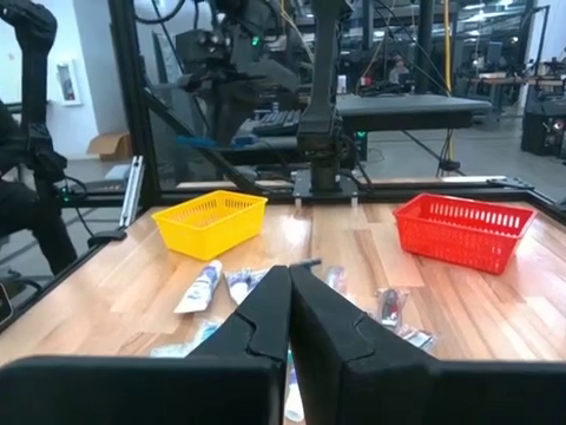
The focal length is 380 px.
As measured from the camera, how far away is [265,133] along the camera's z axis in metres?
1.171

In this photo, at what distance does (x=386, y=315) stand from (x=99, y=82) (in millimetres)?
5393

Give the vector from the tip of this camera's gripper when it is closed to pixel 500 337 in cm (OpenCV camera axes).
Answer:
(20.1, 9.8, 26.0)

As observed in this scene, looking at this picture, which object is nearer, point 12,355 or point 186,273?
point 12,355

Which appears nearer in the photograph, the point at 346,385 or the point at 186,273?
the point at 346,385

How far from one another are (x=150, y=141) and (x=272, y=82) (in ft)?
1.297

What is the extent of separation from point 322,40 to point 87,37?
16.370 ft

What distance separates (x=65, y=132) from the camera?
5021 millimetres

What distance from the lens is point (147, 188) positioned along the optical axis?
773mm

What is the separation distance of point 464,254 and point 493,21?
434.7 centimetres

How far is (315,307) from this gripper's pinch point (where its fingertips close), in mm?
31

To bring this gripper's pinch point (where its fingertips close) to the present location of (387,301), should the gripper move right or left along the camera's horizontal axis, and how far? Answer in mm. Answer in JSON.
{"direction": "right", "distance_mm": 109}

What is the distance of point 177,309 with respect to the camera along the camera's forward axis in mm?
409

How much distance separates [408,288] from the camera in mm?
457

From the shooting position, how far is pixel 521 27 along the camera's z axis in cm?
392.9

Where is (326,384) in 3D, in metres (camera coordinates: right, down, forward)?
(0.008, 0.031, 0.069)

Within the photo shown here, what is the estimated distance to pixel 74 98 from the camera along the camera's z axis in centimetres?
486.3

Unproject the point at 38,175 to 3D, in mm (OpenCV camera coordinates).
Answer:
(-527, -80, 784)

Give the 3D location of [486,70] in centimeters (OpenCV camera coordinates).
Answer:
(209.9, -147.2, 408.2)

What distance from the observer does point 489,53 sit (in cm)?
403.1

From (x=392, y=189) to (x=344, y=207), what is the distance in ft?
0.417

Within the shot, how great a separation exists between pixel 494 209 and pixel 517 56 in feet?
14.338

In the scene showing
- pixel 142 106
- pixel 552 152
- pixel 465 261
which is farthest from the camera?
pixel 552 152

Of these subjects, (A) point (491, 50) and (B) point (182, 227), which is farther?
(A) point (491, 50)

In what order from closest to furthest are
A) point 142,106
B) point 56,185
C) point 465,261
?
point 465,261
point 142,106
point 56,185

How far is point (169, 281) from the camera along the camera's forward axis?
48.8 centimetres

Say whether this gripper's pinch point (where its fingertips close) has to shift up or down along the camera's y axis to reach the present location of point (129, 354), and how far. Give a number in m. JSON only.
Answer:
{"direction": "down", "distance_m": 0.117}
